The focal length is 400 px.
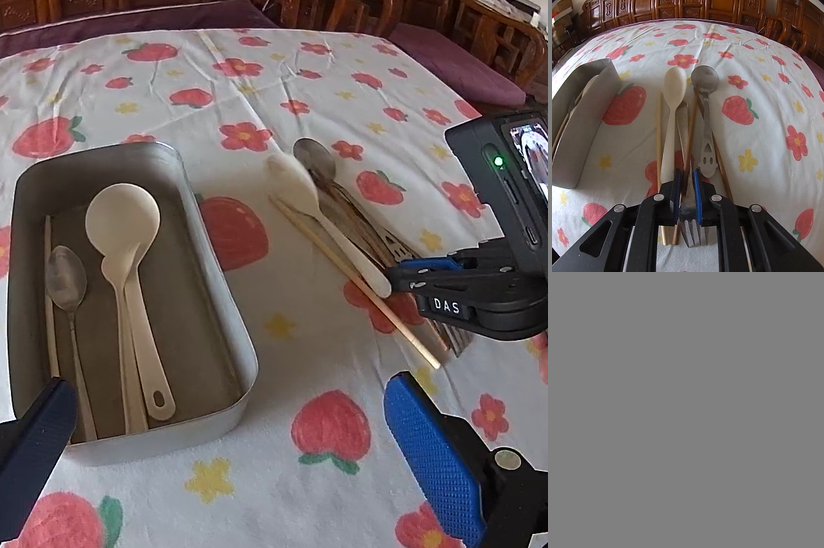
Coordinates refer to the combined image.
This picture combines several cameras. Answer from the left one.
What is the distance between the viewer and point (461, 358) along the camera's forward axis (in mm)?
267

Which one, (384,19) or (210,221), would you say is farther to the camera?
(384,19)

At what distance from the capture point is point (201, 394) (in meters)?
0.223

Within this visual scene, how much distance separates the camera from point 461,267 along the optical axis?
0.246m

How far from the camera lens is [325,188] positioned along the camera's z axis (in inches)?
13.80

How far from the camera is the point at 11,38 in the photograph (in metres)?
0.780

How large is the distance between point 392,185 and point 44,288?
12.77 inches

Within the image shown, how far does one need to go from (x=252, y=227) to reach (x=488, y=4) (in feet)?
5.317

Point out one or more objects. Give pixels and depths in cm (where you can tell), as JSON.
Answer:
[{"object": "grey metal tray", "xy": [226, 308]}, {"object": "white spoon", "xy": [297, 183], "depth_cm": 32.3}, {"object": "white ladle", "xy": [123, 218], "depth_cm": 26.3}, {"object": "metal spoon", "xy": [66, 276], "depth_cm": 23.0}, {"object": "white cloth", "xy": [233, 507], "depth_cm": 18.5}]

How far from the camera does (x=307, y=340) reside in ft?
0.841

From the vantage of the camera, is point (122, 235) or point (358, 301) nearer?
point (122, 235)

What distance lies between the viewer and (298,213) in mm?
327

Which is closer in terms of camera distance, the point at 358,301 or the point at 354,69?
the point at 358,301

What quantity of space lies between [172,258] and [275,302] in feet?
0.264

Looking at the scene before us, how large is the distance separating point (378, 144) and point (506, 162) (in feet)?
0.952

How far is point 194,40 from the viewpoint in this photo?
1.769ft

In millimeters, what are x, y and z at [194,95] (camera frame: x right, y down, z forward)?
(-91, -212, 426)

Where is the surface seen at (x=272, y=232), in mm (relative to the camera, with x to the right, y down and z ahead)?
(-1, -32, 309)
